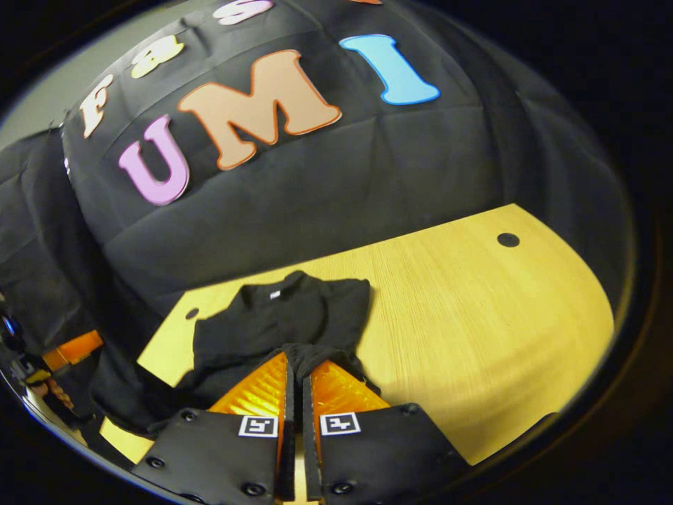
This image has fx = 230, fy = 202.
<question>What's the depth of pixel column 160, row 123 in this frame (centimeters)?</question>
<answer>42.0 centimeters.</answer>
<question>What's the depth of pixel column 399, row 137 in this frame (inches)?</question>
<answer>19.7 inches.</answer>
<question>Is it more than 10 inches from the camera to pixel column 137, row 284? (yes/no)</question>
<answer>Yes.</answer>
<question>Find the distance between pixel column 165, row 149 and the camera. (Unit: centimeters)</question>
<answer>46.9 centimeters.</answer>
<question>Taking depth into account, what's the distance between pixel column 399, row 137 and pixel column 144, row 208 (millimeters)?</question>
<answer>809 millimeters.</answer>
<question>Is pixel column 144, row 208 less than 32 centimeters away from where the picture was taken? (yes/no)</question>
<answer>No.</answer>
